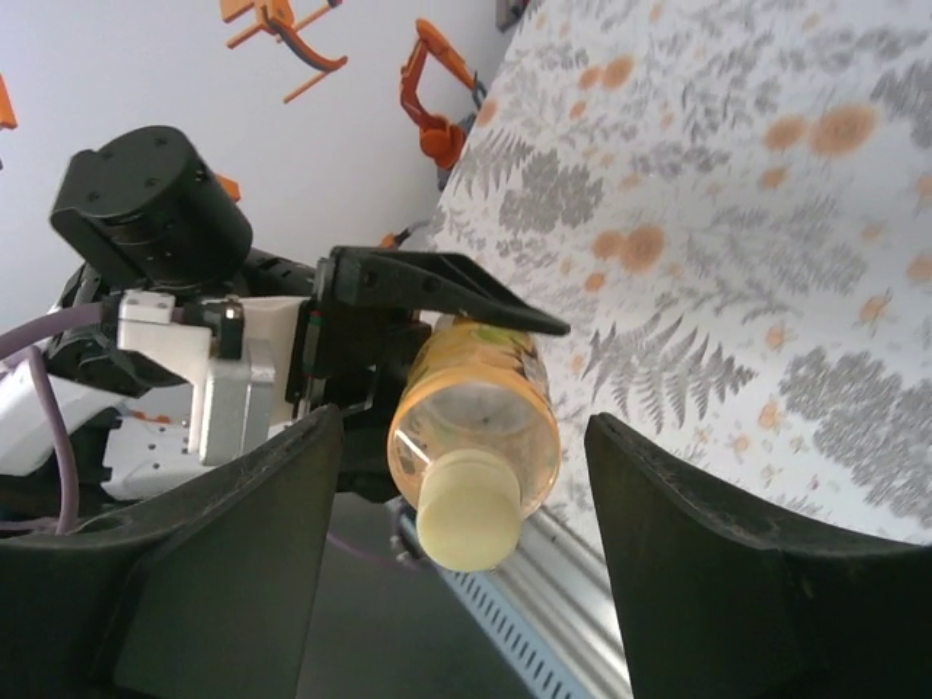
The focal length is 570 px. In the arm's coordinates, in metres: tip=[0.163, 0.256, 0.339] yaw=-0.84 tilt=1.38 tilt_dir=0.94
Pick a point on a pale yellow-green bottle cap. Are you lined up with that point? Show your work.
Pale yellow-green bottle cap: pixel (466, 510)
Going straight down, the gripper lands at: (859, 526)
Error right in the image ≈ -0.014 m
Error up in the image ≈ -0.020 m, after correcting for the viewing angle (in raw pixels, the point is above the landing spot)
Image right, in the arm's axes = (cos(yaw), sin(yaw)) = (cos(-0.84), sin(-0.84)) = (0.667, -0.745)
Image up, in the arm's axes = (-sin(yaw), cos(yaw)) = (0.745, 0.667)
Move = error right × image right + error up × image up = -0.014 × (0.667, -0.745) + (-0.020) × (0.745, 0.667) = (-0.024, -0.003) m
Goal = tip + move = (0.163, 0.256) + (-0.024, -0.003) = (0.139, 0.253) m
Length of the move = √((-0.024)² + (-0.003)²) = 0.024 m
Lined up (within 0.02 m)? 0.024 ≥ 0.02, so no
